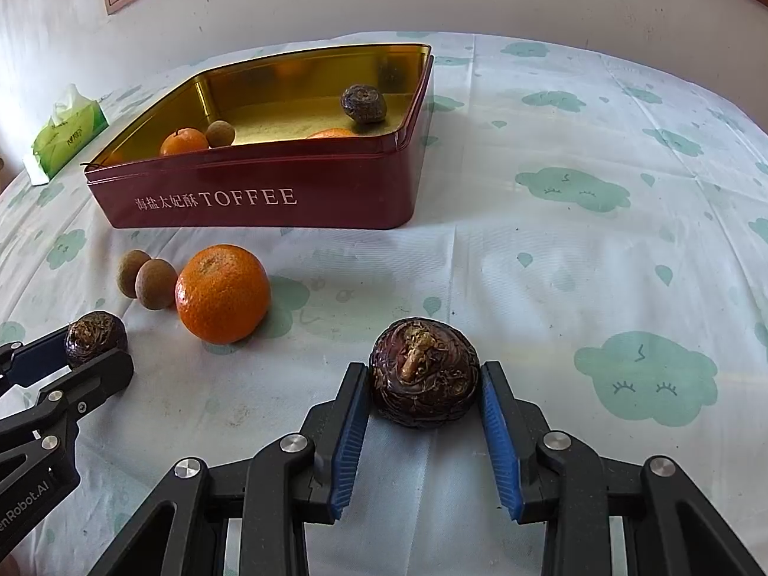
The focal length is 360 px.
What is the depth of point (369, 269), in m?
0.164
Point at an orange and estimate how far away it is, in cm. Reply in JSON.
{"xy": [223, 289], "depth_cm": 12.3}
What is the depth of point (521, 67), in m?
0.353
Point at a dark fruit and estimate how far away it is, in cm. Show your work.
Location: (423, 364)
Endpoints: (422, 318), (427, 428)
Size in the image = sqrt((427 - 422)^2 + (428 - 318)^2) = 110 px
Actual size: about 3.6 cm
Depth = focal length * actual size / size in the image = 360 * 3.6 / 110 = 11.8 cm
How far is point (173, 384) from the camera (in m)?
0.126
